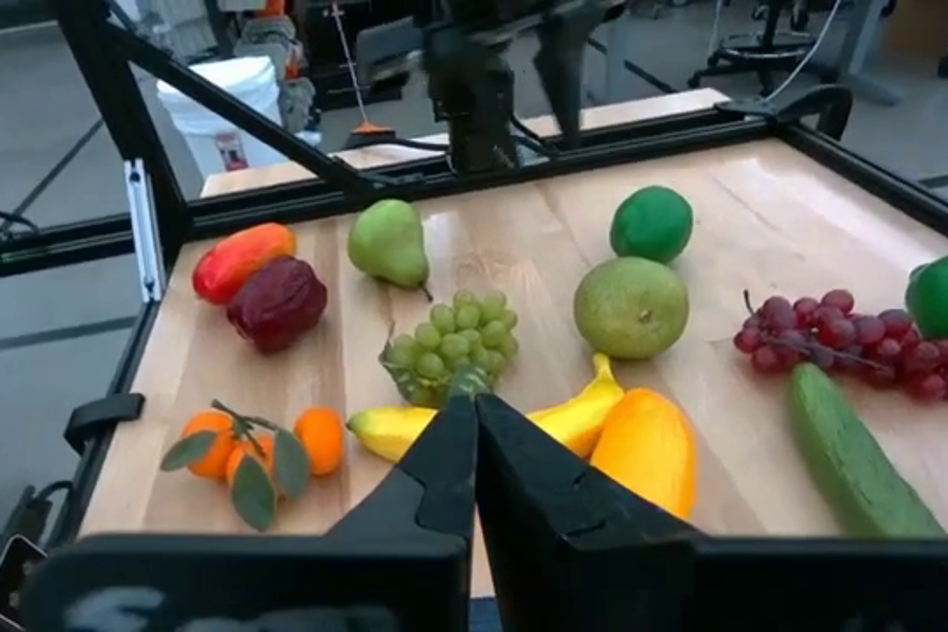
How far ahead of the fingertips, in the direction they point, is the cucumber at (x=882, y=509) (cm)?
13.5

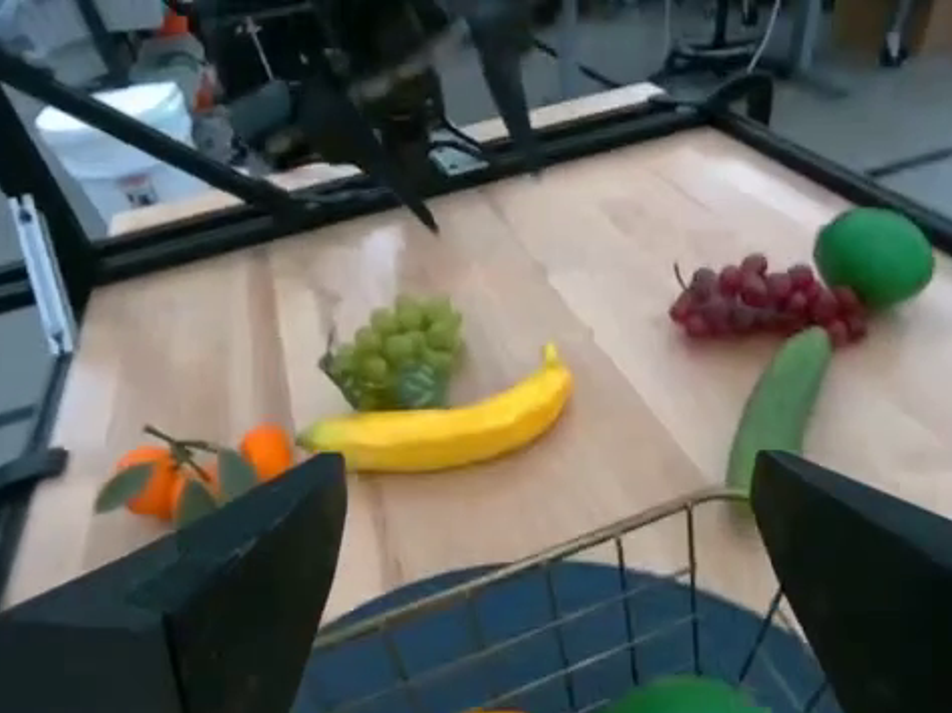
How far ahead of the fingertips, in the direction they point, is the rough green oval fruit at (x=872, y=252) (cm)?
35.8

